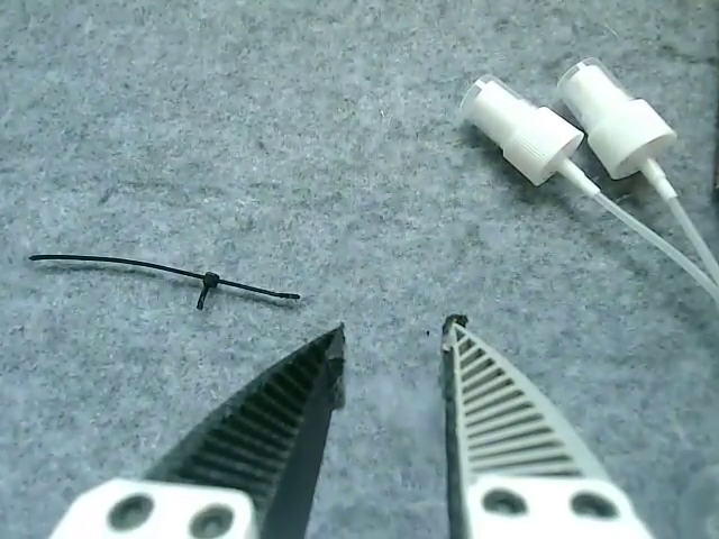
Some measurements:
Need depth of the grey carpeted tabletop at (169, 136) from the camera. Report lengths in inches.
8.4
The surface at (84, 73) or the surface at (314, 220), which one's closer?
surface at (314, 220)
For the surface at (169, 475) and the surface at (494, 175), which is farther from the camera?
surface at (494, 175)
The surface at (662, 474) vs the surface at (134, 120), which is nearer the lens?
surface at (662, 474)
